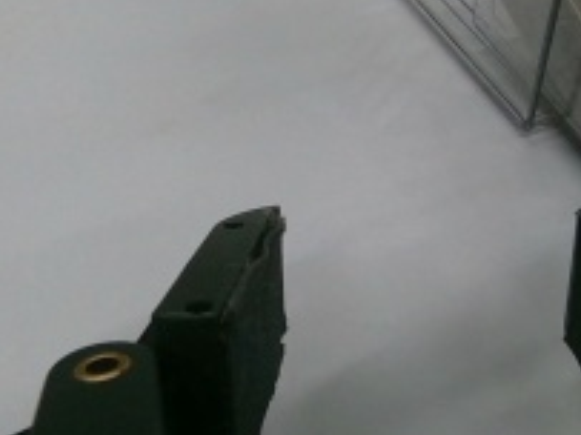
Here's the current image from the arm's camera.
Euclidean the spot at column 204, row 193–the spot at column 130, row 115 (mm): 37
depth at the spot at column 1, row 21 (mm): 208
distance camera to the spot at column 130, row 115 (mm): 173
